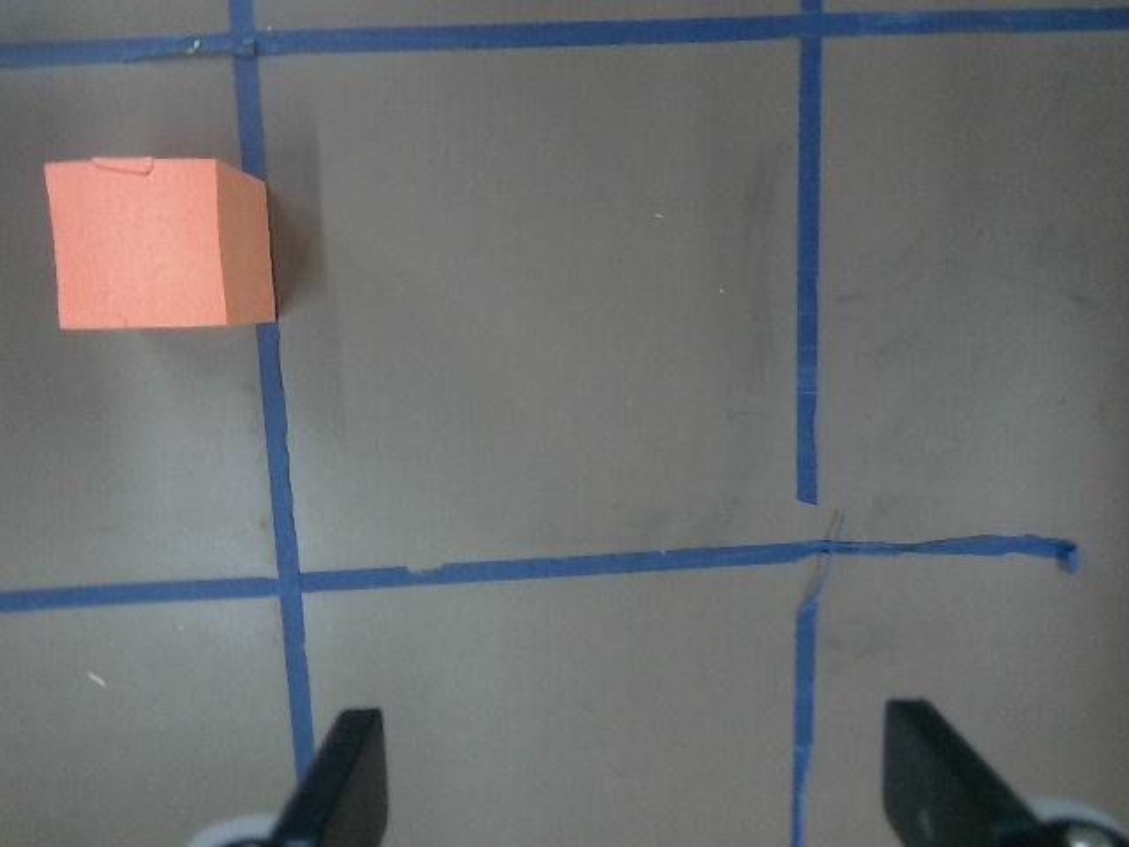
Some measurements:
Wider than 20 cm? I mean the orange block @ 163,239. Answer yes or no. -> No
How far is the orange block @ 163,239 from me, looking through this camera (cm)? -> The orange block @ 163,239 appears at a camera distance of 29.6 cm.
